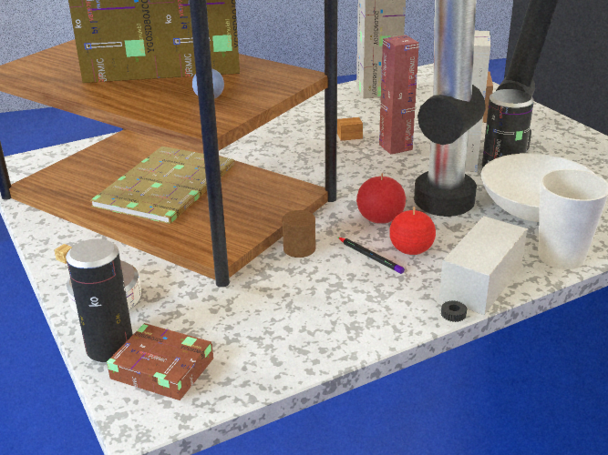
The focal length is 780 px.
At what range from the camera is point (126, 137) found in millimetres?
1330

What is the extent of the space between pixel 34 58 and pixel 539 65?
1.647m

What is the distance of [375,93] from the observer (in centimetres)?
150.1

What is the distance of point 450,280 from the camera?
93.0 centimetres

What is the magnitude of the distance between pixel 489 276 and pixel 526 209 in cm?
20.0

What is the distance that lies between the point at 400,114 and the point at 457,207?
0.226 m

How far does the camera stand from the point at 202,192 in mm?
1155

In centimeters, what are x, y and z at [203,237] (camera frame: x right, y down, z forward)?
(-13.5, 1.3, 105.5)

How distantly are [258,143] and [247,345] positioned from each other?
53.3cm

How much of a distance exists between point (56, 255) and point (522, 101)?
70.1cm

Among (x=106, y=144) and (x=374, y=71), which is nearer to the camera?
(x=106, y=144)

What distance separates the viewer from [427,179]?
3.757 feet

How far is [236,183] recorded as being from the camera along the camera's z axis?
3.884ft

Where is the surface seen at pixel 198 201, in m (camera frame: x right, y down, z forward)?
(-0.153, -0.038, 1.138)

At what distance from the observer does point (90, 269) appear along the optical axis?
797 mm

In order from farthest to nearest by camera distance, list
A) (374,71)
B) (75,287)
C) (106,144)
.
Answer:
(374,71) → (106,144) → (75,287)

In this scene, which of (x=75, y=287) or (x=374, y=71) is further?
(x=374, y=71)

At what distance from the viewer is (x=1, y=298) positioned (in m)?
2.275

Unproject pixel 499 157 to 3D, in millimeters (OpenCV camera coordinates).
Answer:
(292, -104, 1172)

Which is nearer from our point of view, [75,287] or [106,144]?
[75,287]

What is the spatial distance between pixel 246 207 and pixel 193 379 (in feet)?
1.143

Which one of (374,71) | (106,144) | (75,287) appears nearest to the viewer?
(75,287)

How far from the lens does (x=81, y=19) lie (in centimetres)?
101.0
